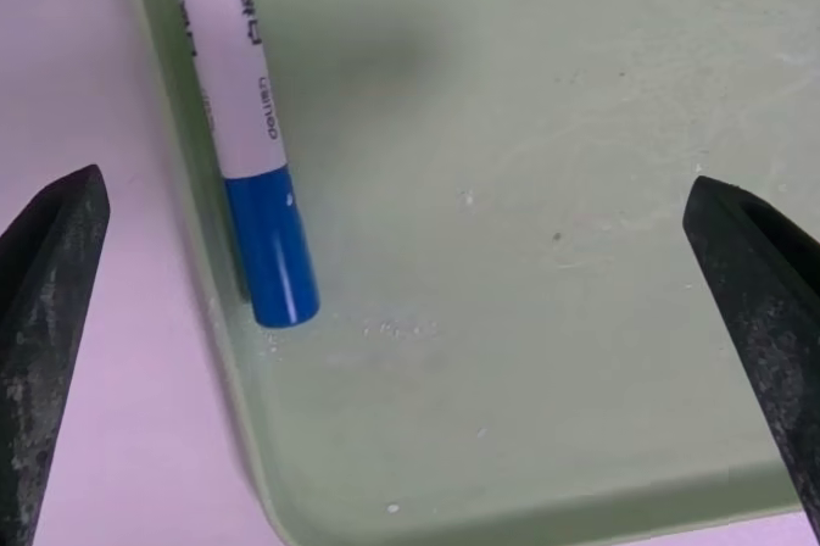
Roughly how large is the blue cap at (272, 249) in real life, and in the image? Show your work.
Physical size: about 3.7 cm
Edges: (256, 176), (290, 326)
Size in the image = sqrt((290 - 256)^2 + (326 - 176)^2) = 154 px
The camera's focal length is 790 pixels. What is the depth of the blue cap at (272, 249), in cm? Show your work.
Distance from the camera = focal length * physical size / size in the image = 790 * 3.7 / 154 = 19.0 cm
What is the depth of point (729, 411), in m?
0.21
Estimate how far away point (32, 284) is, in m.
0.10
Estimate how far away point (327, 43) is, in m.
0.19
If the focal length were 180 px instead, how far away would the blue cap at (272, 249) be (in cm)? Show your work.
Distance from the camera = focal length * physical size / size in the image = 180 * 3.7 / 154 = 4.3 cm
